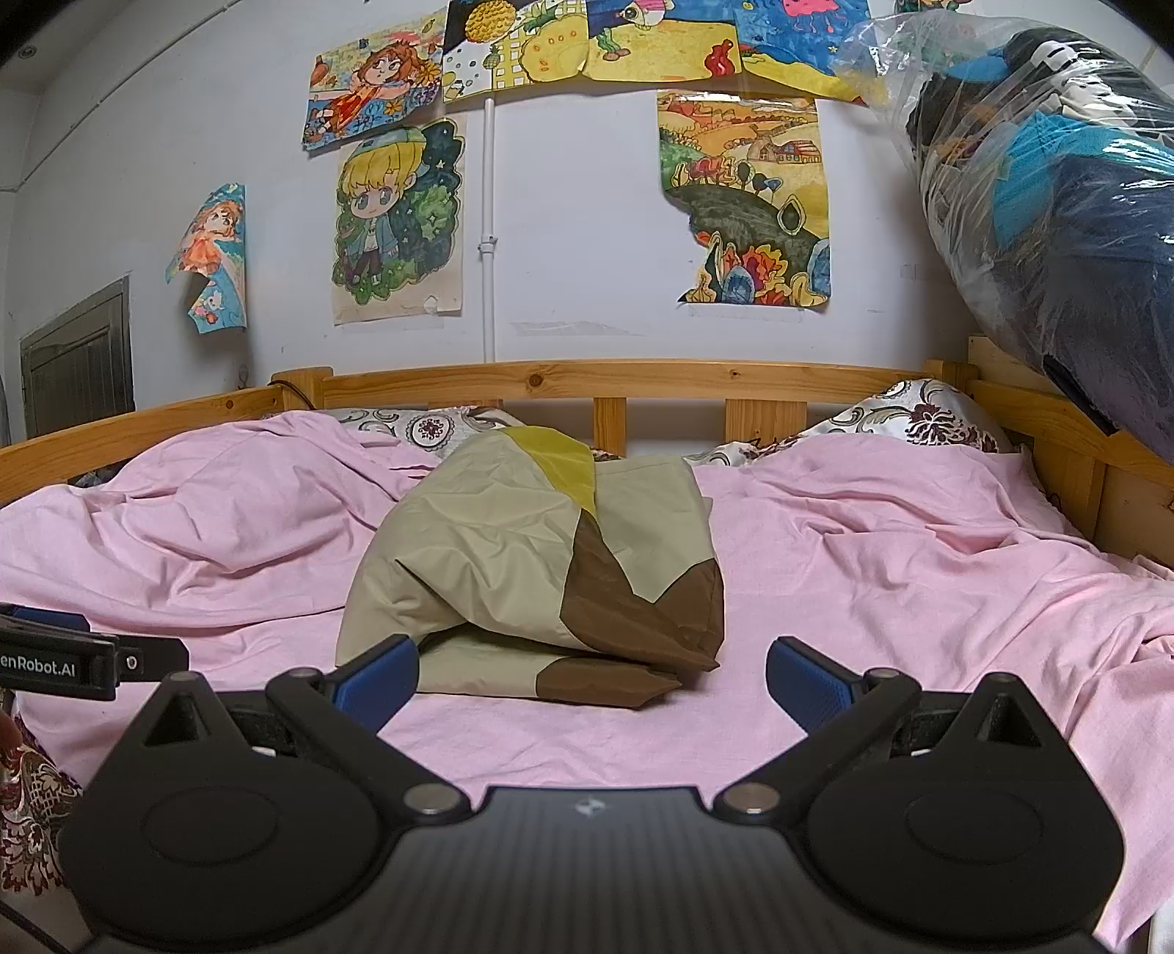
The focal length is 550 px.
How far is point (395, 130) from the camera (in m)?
0.751
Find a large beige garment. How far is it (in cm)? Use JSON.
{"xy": [540, 571], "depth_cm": 36.0}
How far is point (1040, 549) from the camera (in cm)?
33.0
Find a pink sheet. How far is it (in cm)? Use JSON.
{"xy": [927, 561], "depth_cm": 39.8}
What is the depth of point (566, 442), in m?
0.590
